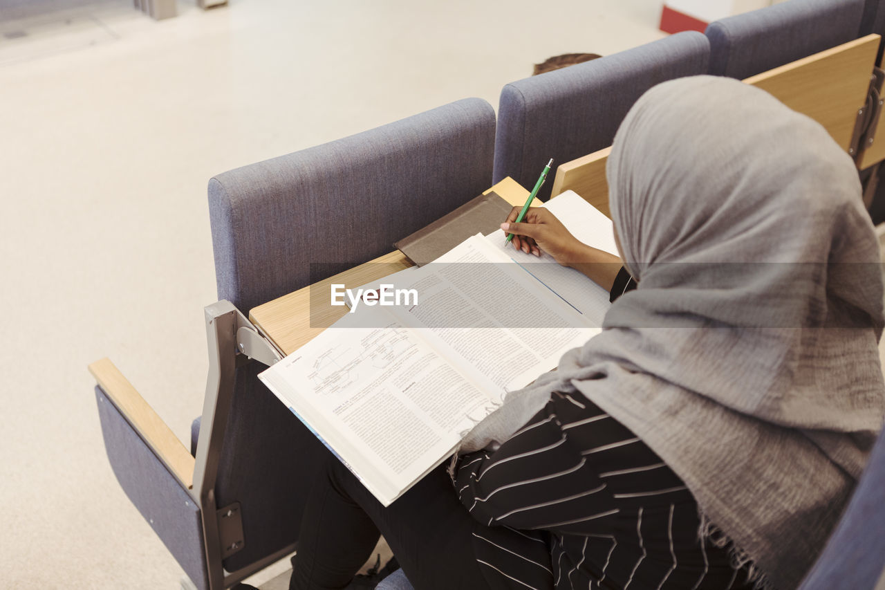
Between the brown book cover near (455, 229) and the surface at (458, 337), what's the distance (m)? Answer: 0.28
Of the brown book cover and the book page near (378, 400), which lies nearer to the camera? Answer: book page
Depth-wise, how much farther is the green pencil near (531, 198) than the surface at (688, 310) (m)? Answer: 0.50
